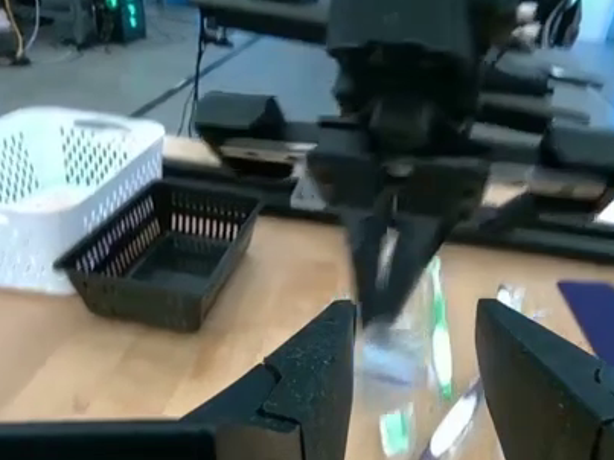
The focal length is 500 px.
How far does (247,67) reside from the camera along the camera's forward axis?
3.799 meters

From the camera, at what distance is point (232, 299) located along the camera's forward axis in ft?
1.398

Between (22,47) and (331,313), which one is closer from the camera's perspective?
(331,313)

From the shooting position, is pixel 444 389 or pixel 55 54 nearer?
pixel 444 389

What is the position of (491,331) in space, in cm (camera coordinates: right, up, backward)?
(3.5, -1.9, -9.1)

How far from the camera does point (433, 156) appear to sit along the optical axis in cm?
19.4

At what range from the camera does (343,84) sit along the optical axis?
0.195 metres

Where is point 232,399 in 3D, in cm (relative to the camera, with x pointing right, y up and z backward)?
(-0.9, -2.2, -6.5)

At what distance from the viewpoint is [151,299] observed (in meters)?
0.364

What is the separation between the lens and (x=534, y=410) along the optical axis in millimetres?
73

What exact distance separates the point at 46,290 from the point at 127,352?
0.312 ft

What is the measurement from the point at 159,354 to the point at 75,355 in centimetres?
5.6

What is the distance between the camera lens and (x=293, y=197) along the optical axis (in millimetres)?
541

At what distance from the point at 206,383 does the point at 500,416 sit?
11.40 inches

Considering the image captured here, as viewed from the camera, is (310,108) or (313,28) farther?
(310,108)

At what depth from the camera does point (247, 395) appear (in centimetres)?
6.6

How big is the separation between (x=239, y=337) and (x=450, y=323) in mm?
173
